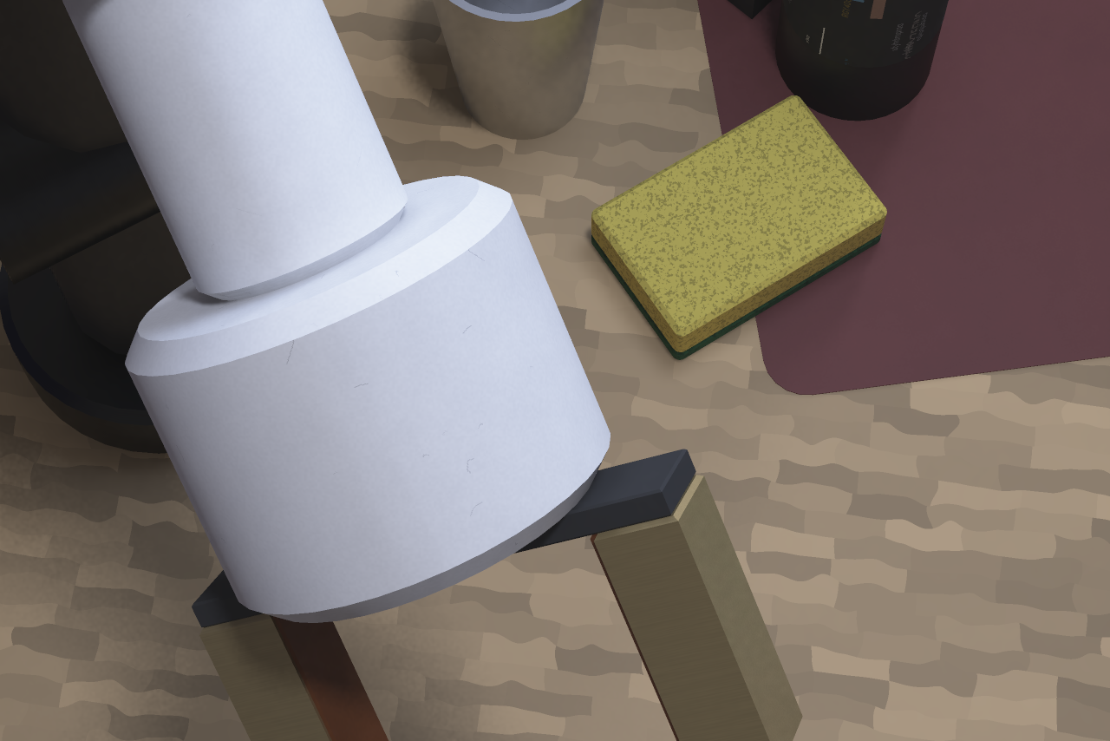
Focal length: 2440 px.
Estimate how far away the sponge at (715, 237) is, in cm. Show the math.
Physical size: about 9.4 cm
Edges: (626, 291), (847, 159)
Size in the image = sqrt((847 - 626)^2 + (291 - 159)^2) = 257 px
Depth = focal length * physical size / size in the image = 2440 * 9.4 / 257 = 89.2 cm
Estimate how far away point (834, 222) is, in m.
0.879
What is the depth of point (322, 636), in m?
0.525
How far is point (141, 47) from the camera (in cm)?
45.0
